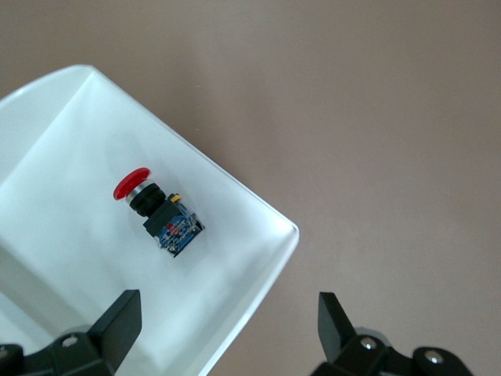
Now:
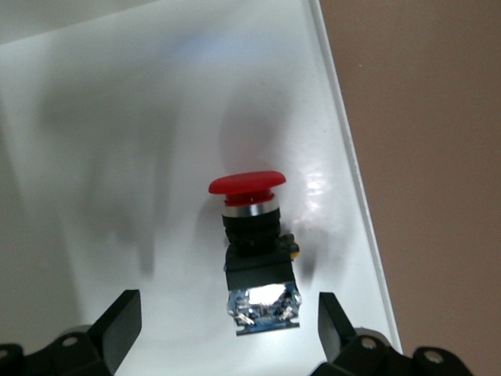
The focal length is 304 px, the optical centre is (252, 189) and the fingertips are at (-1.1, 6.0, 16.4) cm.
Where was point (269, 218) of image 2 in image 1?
[149, 188]
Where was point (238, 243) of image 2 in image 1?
[142, 211]
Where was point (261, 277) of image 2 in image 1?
[164, 219]
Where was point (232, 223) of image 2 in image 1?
[133, 204]
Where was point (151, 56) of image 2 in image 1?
[54, 161]
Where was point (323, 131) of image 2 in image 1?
[159, 135]
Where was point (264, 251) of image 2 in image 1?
[158, 205]
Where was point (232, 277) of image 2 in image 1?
[150, 229]
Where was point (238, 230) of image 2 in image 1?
[137, 205]
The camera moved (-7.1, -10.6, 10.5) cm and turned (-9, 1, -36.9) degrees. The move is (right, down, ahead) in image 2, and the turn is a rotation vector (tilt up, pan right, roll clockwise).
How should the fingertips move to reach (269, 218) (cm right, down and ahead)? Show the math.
In image 1: (149, 188)
Lens distortion: small
Without the rotation = (149, 188) rotated by (9, -1, 36.9) degrees = (178, 77)
Parallax in y = 77 - 218 = -141 px
Pixels from centre = 77 - 189 = -112 px
Depth = (focal length * move down - pixels from centre * move ahead) / parallax = (304 * (-10.6) - (-112) * 10.5) / (-141) = (-3222.4 - (-1176)) / (-141) = -2046.4 / (-141) = 14.5 cm
Right of the camera = (x - centre x) * depth / focal length = (269 - 252) * 14.5 / 304 = 0.8 cm
Down from the camera = (y - centre y) * depth / focal length = (218 - 189) * 14.5 / 304 = 1.4 cm
Offset = (right, down, depth) - fingertips = (0.8, 1.4, 14.5) - (-1.1, 6.0, 16.4) = (1.9, -4.6, -1.9) cm
Between the fingers? no
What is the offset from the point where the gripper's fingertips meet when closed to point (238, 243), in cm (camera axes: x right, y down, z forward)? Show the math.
In image 1: (142, 211)
Lens distortion: small
Without the rotation = (142, 211) rotated by (9, -1, 36.9) degrees = (158, 92)
Parallax in y = 92 - 243 = -151 px
Pixels from centre = 92 - 189 = -97 px
Depth = (focal length * move down - pixels from centre * move ahead) / parallax = (304 * (-10.6) - (-97) * 10.5) / (-151) = (-3222.4 - (-1018.5)) / (-151) = -2203.9 / (-151) = 14.6 cm
Right of the camera = (x - centre x) * depth / focal length = (238 - 252) * 14.6 / 304 = -0.7 cm
Down from the camera = (y - centre y) * depth / focal length = (243 - 189) * 14.6 / 304 = 2.6 cm
Offset = (right, down, depth) - fingertips = (-0.7, 2.6, 14.6) - (-1.1, 6.0, 16.4) = (0.4, -3.4, -1.8) cm
Between the fingers? no
